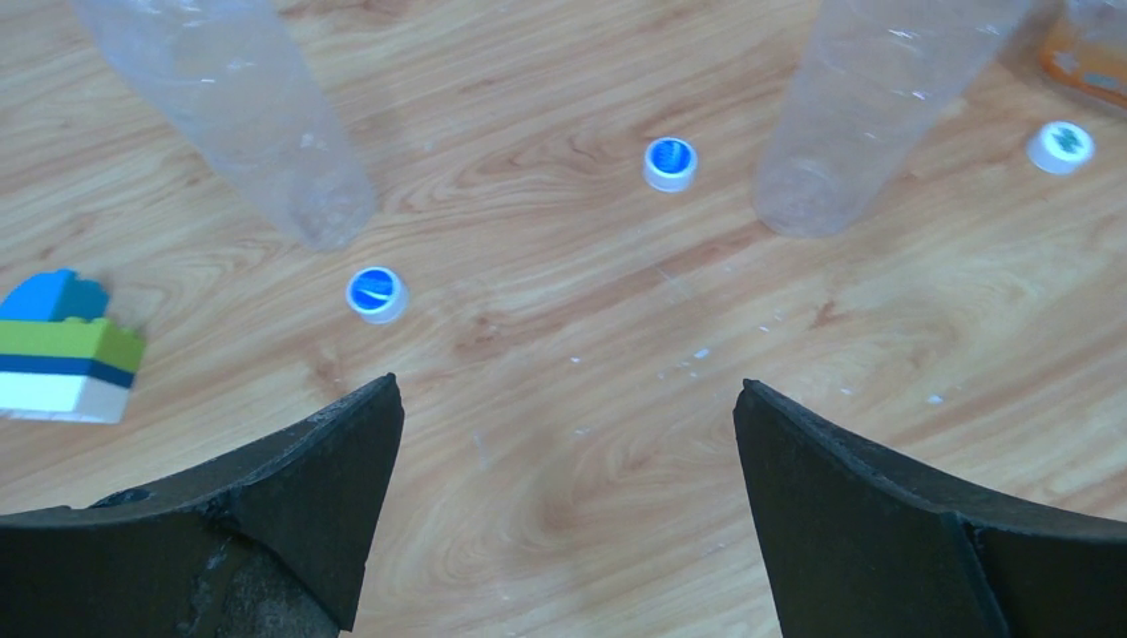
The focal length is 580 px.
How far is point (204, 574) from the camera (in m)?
0.070
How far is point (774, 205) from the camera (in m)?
0.331
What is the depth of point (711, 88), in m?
0.382
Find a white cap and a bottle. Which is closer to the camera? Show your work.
White cap: at (1062, 146), depth ≈ 34.4 cm
Bottle: at (205, 53), depth ≈ 21.0 cm
Compare the depths: 21.0 < 34.4
Closer: bottle
